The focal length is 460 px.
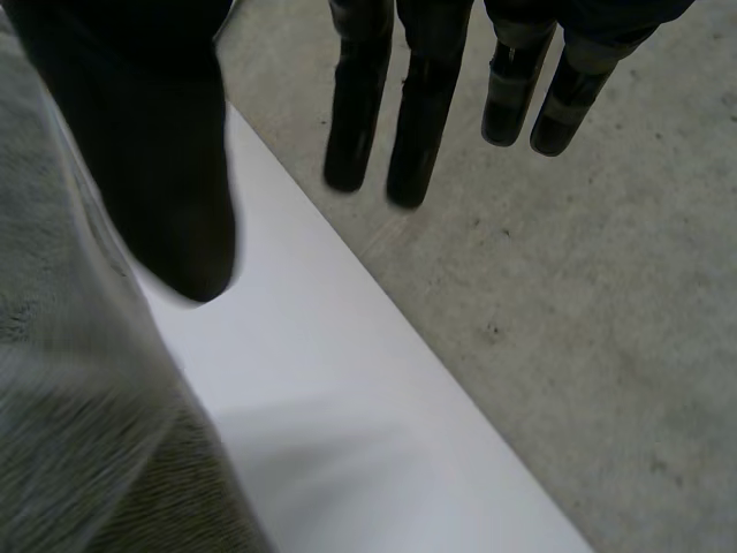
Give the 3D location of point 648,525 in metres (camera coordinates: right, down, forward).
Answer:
(0.275, 0.245, 0.435)

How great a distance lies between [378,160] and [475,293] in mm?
243

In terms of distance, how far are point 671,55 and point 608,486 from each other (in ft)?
1.478

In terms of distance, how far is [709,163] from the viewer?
440mm

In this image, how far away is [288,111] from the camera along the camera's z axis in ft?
2.525

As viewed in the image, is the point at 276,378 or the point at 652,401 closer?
the point at 276,378

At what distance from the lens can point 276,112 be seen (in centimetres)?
78.6

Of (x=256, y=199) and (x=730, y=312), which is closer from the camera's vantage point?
(x=730, y=312)

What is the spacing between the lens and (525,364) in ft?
1.687

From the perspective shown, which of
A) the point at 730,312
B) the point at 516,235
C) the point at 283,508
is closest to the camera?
the point at 283,508

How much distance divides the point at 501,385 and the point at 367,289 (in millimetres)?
199

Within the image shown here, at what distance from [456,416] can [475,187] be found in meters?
0.279

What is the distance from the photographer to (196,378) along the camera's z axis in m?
0.272

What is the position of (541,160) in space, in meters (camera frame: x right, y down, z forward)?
(0.208, -0.131, 0.530)

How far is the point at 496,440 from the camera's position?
50.3cm

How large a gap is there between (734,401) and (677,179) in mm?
218

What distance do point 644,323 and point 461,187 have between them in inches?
10.20

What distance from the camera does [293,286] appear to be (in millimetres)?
449

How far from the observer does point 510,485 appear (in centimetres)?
44.7

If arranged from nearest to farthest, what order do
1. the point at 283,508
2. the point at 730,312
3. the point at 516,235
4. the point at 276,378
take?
the point at 283,508, the point at 276,378, the point at 730,312, the point at 516,235

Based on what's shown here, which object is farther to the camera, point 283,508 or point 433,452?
point 433,452

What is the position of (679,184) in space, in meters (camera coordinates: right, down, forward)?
(0.318, -0.088, 0.452)

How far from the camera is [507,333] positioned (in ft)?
1.737
